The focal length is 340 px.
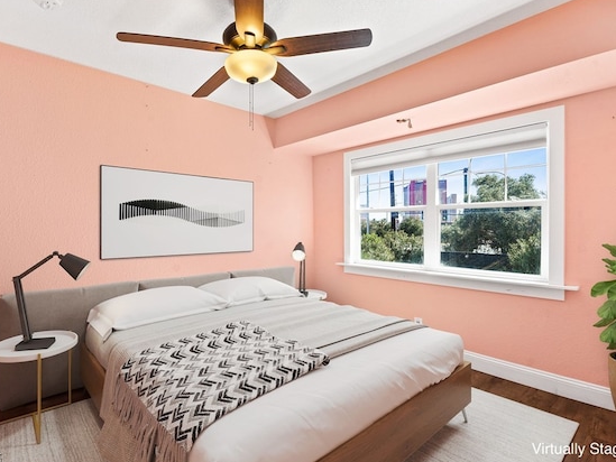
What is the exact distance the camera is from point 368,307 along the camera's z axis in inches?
159

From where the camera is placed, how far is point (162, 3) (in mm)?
2055

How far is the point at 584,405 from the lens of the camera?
2.55 meters

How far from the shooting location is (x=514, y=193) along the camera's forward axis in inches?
122

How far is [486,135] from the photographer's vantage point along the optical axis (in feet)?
10.2

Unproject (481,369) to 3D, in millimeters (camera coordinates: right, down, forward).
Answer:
(1575, 1259, 3125)

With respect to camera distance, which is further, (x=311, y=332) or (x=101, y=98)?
(x=101, y=98)

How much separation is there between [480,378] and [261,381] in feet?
7.67

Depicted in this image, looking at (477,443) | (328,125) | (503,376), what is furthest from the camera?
(328,125)

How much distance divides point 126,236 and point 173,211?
48cm

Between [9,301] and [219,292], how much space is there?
1514 millimetres

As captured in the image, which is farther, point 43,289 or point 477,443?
point 43,289

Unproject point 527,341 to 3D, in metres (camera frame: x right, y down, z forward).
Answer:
(1.82, 0.92, 2.87)

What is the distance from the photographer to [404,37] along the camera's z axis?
253 cm

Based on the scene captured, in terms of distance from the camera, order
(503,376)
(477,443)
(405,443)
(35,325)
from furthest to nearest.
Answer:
(503,376) → (35,325) → (477,443) → (405,443)

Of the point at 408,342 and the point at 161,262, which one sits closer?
the point at 408,342

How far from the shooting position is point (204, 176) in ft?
11.6

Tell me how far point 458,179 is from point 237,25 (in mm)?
2603

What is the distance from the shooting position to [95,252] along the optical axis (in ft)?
9.44

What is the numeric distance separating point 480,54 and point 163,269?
10.5 feet

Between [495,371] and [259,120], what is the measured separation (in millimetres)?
3554

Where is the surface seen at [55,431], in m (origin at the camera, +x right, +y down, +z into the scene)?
(-1.62, 1.28, 2.11)

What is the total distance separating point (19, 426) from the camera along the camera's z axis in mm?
2157
